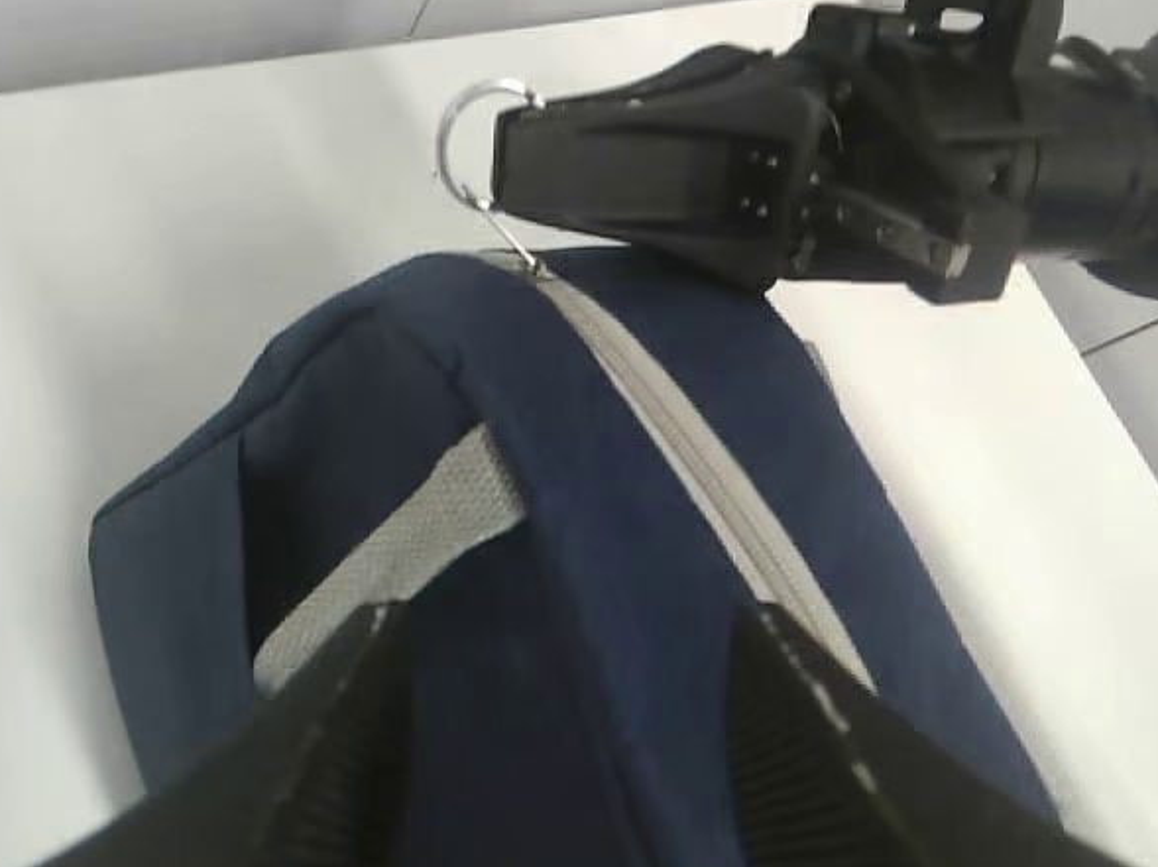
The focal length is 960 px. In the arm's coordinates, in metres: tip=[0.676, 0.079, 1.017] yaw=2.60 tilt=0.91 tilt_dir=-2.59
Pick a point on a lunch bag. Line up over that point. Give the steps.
Lunch bag: at (557, 466)
Spot straight below the gripper: (152, 773)
Offset right in the picture ≈ 0.022 m
Offset up in the picture ≈ 0.043 m
Picture right, in the arm's axes = (cos(yaw), sin(yaw)) = (cos(2.60), sin(2.60)) = (-0.857, 0.516)
Picture up, in the arm's axes = (-sin(yaw), cos(yaw)) = (-0.516, -0.857)
Move = offset right × picture right + offset up × picture up = 0.022 × (-0.857, 0.516) + 0.043 × (-0.516, -0.857) = (-0.041, -0.025) m
Goal = tip + move = (0.676, 0.079) + (-0.041, -0.025) = (0.635, 0.054) m
Length of the move = √((-0.041)² + (-0.025)²) = 0.048 m
Lined up to begin with (within 0.02 m)? 0.048 ≥ 0.02, so no
